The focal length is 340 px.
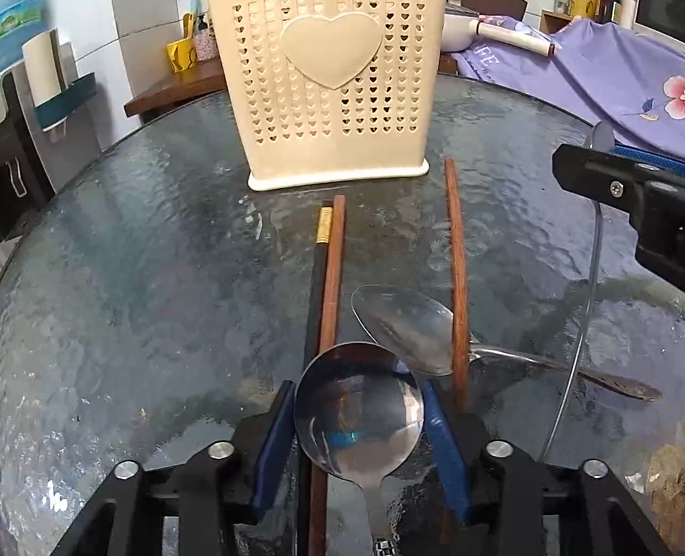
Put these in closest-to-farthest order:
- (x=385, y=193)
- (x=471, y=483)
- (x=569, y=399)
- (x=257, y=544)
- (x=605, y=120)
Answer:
(x=471, y=483)
(x=257, y=544)
(x=569, y=399)
(x=385, y=193)
(x=605, y=120)

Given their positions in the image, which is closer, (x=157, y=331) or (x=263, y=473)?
(x=263, y=473)

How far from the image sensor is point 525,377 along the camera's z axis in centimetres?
12.8

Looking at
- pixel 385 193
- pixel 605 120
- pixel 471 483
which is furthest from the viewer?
pixel 605 120

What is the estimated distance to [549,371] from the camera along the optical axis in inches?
5.06

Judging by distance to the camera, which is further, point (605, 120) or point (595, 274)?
point (605, 120)

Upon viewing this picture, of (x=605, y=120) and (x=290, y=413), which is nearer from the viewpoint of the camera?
(x=290, y=413)

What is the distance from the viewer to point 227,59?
6.23 inches

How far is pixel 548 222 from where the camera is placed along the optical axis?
20.0 cm

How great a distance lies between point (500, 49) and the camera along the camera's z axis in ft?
1.868

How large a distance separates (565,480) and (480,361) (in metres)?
0.081

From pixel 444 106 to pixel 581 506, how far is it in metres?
0.411

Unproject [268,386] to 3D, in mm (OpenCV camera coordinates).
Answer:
(-32, 45, 134)

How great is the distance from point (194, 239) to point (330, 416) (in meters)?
0.154

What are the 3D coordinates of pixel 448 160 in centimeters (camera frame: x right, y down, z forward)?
(8.5, -9.7, 25.2)

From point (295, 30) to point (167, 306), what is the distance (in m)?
0.169

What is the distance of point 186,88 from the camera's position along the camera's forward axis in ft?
2.035

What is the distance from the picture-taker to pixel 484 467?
65 millimetres

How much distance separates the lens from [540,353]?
0.443 ft

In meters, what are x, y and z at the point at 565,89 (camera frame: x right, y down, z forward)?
(0.473, -0.427, 0.524)

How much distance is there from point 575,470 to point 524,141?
1.089 feet

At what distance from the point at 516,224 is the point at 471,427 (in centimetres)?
16.2

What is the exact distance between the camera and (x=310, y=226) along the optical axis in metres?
0.203
